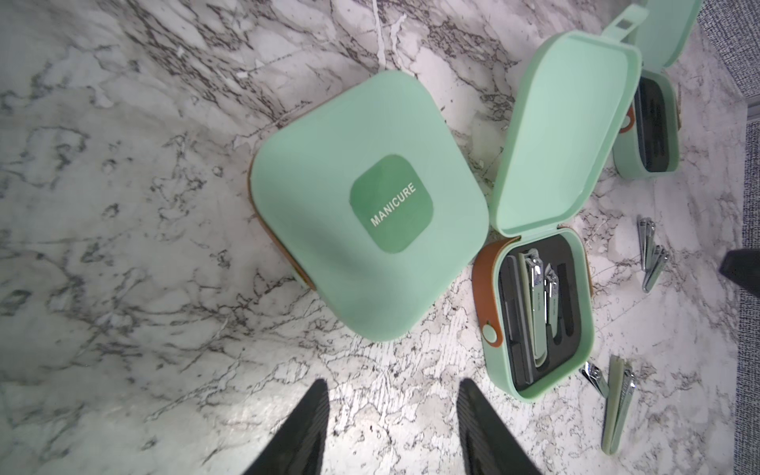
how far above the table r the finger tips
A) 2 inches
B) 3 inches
A) 2 inches
